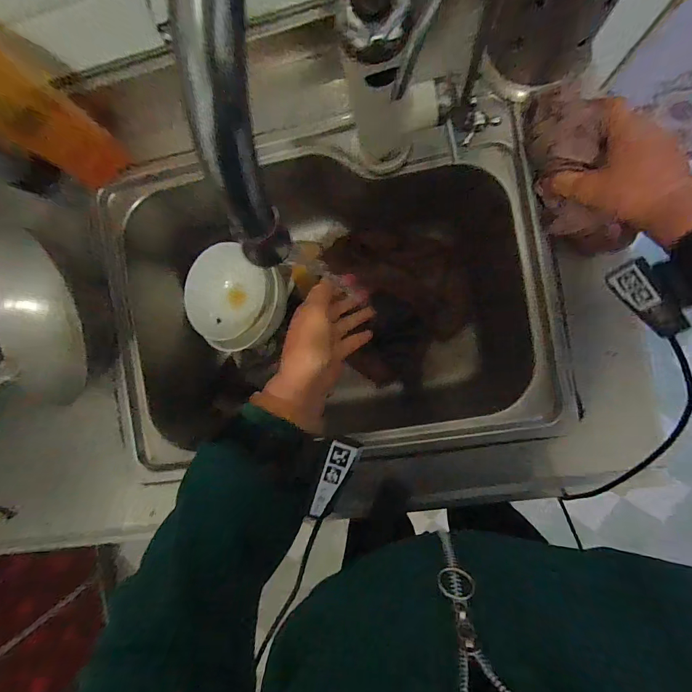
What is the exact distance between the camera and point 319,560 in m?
0.339

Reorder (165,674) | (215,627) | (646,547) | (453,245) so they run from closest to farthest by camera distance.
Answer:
(165,674) < (215,627) < (646,547) < (453,245)

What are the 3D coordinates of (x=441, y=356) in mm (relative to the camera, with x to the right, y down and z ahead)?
(167, 18, 617)

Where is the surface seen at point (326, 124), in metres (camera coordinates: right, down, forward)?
(-0.024, -0.273, 0.434)

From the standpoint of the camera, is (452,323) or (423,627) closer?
(423,627)

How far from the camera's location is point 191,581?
0.257m

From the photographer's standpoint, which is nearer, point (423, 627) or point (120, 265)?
point (423, 627)

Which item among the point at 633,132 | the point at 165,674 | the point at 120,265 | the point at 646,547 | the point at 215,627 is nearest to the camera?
the point at 165,674

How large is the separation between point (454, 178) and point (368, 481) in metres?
0.465

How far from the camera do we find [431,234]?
59.4cm

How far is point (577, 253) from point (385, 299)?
0.297 metres

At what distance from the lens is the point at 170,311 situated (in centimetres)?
60.4

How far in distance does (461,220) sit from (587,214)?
231 millimetres

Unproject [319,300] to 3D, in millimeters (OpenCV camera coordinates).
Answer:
(-26, -44, 345)

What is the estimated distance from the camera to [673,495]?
0.290 meters

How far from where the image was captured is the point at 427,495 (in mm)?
411

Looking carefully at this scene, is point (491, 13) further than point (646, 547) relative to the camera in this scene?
Yes

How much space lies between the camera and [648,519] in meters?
0.297

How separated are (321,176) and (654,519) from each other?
58.7cm

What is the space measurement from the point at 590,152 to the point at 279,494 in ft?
1.472

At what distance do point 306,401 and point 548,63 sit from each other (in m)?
0.455

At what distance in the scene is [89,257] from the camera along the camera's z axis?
49.8 centimetres

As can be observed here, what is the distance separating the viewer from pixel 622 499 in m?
0.325
